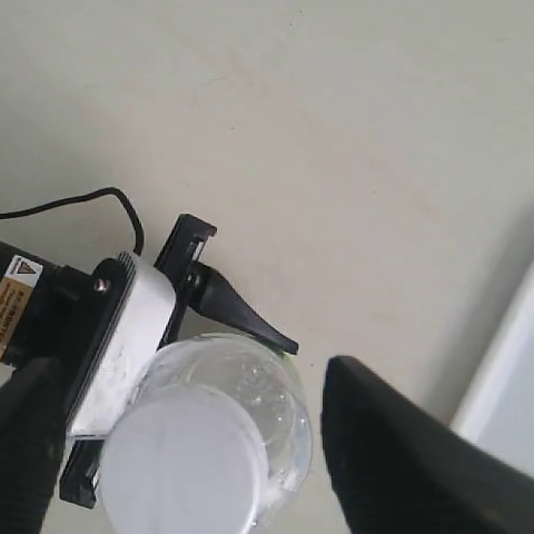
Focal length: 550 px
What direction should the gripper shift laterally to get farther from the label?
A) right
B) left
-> A
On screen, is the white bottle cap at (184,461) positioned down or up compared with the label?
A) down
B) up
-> A
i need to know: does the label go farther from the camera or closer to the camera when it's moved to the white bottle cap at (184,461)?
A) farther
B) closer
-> B
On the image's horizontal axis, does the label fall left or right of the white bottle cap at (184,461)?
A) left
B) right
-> A
